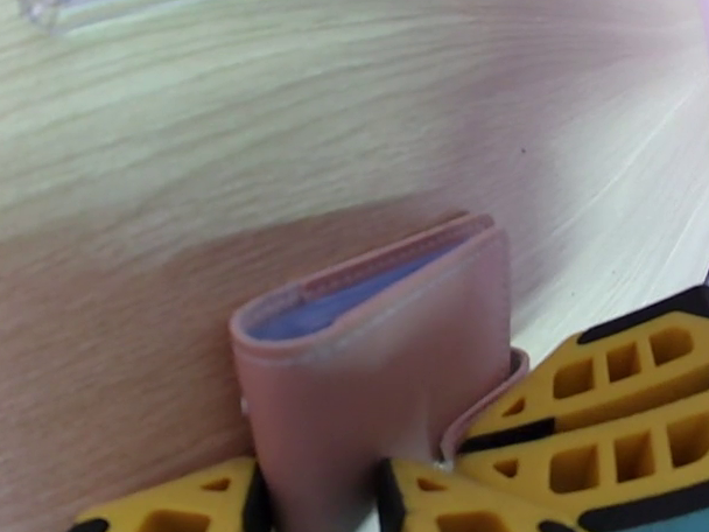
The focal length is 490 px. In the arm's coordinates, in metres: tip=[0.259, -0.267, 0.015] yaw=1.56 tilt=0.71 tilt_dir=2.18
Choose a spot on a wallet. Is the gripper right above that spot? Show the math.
Wallet: at (370, 359)
Going straight down, the gripper lands at: (326, 475)
Gap right in the image ≈ 0.003 m
Gap up in the image ≈ 0.027 m
Image right, in the arm's axes = (cos(yaw), sin(yaw)) = (cos(1.56), sin(1.56)) = (0.011, 1.000)
Image up, in the arm's axes = (-sin(yaw), cos(yaw)) = (-1.000, 0.011)
Move = gap right * image right + gap up * image up = 0.003 * (0.011, 1.000) + 0.027 * (-1.000, 0.011) = (-0.027, 0.003) m
Target = tip + move = (0.259, -0.267) + (-0.027, 0.003) = (0.232, -0.264) m
Length of the move = sqrt((-0.027)^2 + 0.003^2) = 0.027 m
Lined up (within 0.02 m)? 0.027 >= 0.02, so no
